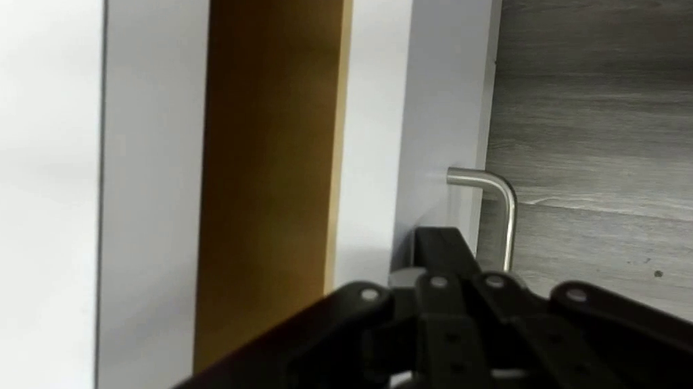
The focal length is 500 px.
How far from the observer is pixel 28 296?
0.143 metres

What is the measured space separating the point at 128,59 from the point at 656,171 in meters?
0.859

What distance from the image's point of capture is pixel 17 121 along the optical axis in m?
0.140

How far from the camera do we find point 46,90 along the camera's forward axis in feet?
0.454

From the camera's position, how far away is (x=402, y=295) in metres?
0.129

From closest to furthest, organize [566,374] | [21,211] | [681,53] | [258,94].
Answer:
1. [566,374]
2. [21,211]
3. [258,94]
4. [681,53]

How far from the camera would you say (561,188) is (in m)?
0.849

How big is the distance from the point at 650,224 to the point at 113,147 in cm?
86.5

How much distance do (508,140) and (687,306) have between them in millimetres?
387

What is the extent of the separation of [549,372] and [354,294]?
0.153 ft

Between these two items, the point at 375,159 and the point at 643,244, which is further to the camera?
the point at 643,244

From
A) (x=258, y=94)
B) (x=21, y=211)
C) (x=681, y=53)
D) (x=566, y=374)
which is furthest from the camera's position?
(x=681, y=53)

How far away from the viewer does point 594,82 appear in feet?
2.702

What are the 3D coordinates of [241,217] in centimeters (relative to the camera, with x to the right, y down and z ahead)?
(-5.8, 1.3, 27.2)

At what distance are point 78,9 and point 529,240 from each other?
0.846 meters

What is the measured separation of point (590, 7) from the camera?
0.823 meters

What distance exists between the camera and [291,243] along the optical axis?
0.265 metres

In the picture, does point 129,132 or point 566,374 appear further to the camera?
point 129,132

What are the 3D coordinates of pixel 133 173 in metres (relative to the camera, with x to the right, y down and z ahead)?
(-0.064, -0.006, 0.150)

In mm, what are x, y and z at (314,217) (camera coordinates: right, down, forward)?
(-17, 12, 261)

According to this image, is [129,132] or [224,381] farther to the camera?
[129,132]

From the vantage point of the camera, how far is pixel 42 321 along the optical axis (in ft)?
0.471

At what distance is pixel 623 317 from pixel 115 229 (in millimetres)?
136
